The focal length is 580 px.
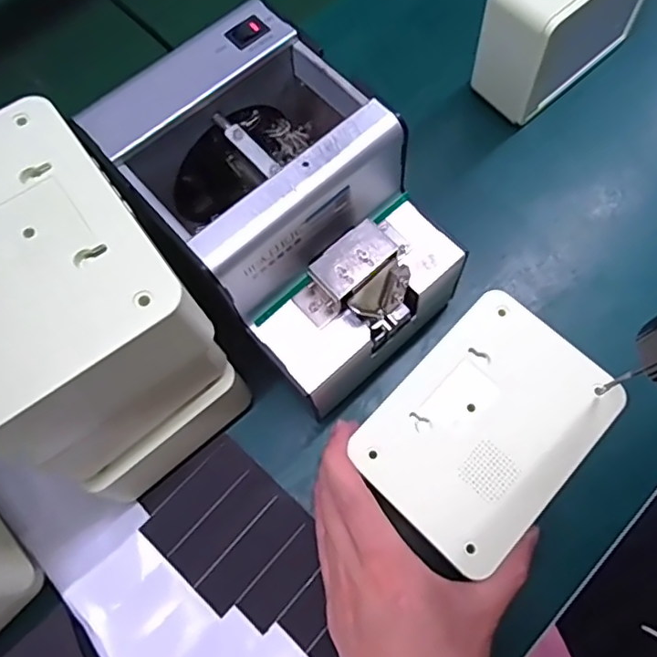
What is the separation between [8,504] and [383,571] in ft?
0.769

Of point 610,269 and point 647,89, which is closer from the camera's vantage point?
point 610,269

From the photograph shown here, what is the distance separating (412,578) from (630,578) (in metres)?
0.279

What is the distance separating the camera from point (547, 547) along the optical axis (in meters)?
0.362

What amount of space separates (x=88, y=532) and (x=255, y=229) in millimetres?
225

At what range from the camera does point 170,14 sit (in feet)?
1.750

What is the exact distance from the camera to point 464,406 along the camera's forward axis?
0.336m

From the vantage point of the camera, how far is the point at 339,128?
0.290 meters

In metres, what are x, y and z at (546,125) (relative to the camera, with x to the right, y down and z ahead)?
(0.177, -0.165, 0.456)

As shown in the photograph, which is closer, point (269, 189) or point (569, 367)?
point (269, 189)

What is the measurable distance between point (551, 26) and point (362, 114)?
0.541ft

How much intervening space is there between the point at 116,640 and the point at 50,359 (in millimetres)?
201

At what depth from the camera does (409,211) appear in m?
0.345

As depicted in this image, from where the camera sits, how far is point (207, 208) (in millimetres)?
374

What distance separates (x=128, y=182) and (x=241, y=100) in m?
0.079

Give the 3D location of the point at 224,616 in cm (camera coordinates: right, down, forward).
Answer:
(-6.0, 16.9, 35.7)

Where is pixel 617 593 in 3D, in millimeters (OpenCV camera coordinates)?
(234, 214, 471)

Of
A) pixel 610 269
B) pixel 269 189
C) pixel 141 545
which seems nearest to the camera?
pixel 269 189

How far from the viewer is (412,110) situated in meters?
0.458

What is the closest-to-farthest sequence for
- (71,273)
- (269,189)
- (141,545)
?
(71,273)
(269,189)
(141,545)

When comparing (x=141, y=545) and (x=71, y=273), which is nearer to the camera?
(x=71, y=273)

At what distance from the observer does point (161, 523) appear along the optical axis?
1.232ft

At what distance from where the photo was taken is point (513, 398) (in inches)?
13.26
